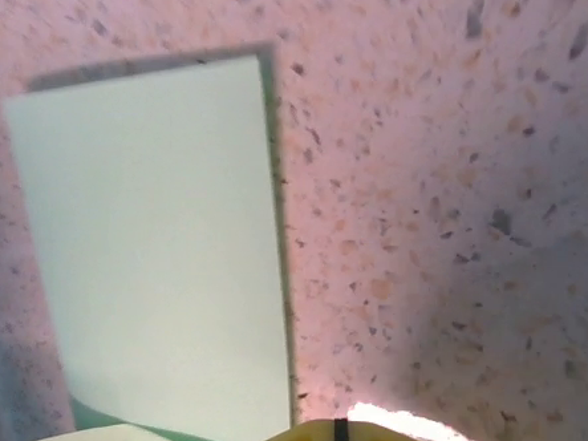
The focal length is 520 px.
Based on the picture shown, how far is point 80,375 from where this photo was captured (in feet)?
0.574

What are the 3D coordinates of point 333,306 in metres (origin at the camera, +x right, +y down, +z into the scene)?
(0.008, 0.018, 0.106)

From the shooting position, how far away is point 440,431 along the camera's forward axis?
0.095 m

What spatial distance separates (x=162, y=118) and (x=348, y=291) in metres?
0.063

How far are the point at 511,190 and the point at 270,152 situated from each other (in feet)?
0.165

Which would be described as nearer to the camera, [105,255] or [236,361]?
[236,361]

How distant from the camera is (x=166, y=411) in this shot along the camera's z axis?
0.486 feet

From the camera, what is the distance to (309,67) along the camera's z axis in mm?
101

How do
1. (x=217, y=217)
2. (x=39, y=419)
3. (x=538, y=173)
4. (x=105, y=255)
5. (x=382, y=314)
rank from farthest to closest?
(x=39, y=419) → (x=105, y=255) → (x=217, y=217) → (x=382, y=314) → (x=538, y=173)

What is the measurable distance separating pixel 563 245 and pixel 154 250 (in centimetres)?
10.0

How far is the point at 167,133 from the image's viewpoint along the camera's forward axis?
129 millimetres

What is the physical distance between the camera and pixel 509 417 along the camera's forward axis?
3.39 inches

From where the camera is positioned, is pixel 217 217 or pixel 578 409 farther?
pixel 217 217

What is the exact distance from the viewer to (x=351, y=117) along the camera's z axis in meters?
0.097

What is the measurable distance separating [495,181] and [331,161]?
0.032 meters

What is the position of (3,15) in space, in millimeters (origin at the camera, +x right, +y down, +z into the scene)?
(-87, -61, 166)

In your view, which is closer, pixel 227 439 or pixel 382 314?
pixel 382 314

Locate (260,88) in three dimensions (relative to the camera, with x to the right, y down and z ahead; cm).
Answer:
(-0.7, -2.7, 11.0)

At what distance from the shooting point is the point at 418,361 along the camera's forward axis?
96mm

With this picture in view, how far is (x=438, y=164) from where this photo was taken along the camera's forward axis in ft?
0.289

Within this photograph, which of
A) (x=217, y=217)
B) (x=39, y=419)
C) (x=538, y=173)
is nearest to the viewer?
(x=538, y=173)

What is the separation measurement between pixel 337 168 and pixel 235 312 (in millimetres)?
46
